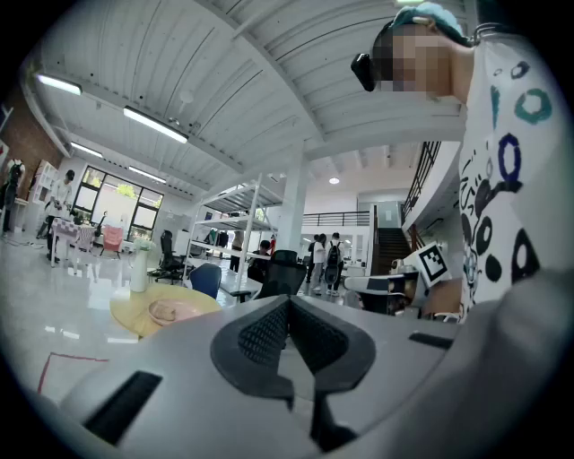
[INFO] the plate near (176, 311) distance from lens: 495 millimeters
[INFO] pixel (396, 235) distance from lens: 4894 millimeters
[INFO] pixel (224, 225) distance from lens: 2443 millimeters
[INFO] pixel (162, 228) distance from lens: 4122 millimeters
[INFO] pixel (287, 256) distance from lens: 1536 millimeters
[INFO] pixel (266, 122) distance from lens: 1775 millimeters
